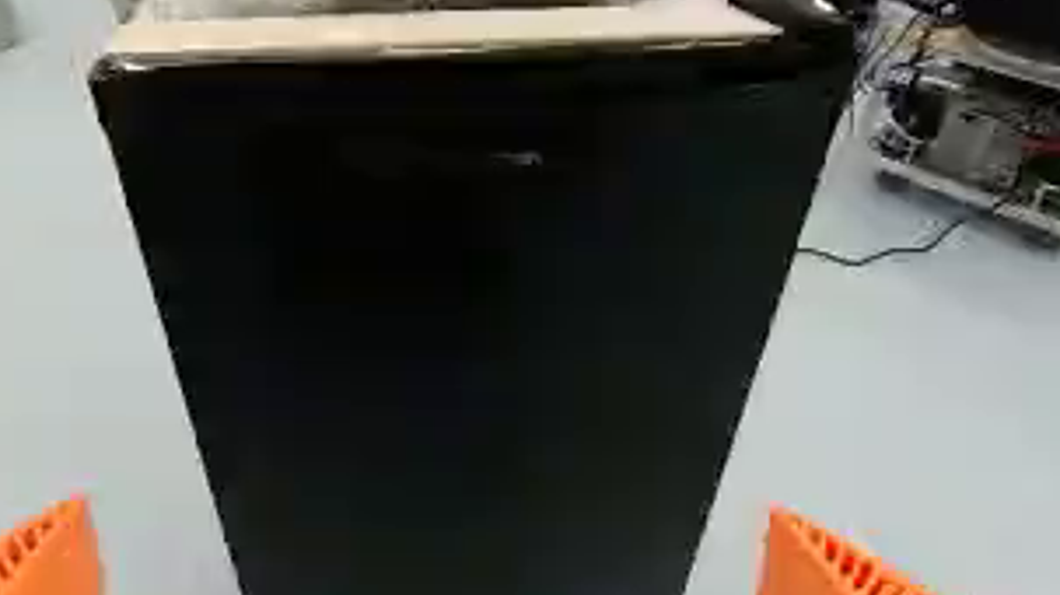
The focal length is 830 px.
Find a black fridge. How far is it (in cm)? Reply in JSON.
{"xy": [477, 390], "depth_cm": 66.8}
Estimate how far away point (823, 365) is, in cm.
147.0
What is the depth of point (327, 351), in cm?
63.2
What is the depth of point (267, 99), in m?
0.51
